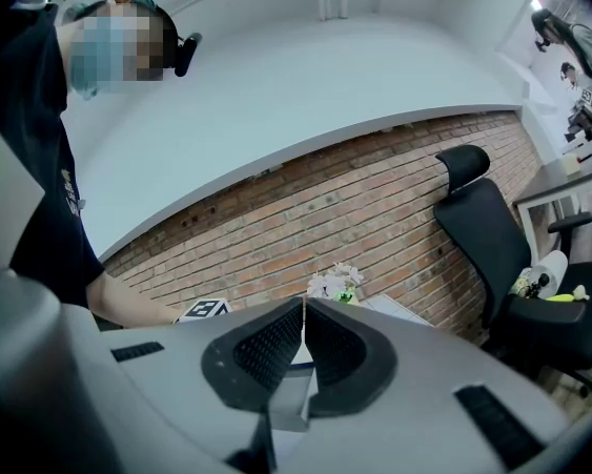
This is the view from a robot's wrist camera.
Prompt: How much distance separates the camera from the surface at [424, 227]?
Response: 58.7 cm

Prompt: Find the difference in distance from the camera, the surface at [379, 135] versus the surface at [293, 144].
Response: 8.7 cm

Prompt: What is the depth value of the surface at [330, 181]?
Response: 66.0 cm

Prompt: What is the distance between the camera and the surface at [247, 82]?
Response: 58.4 cm

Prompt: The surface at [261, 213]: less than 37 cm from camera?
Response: No

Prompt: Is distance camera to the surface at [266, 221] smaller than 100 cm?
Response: Yes

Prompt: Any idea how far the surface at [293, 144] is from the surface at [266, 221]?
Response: 34.0 cm

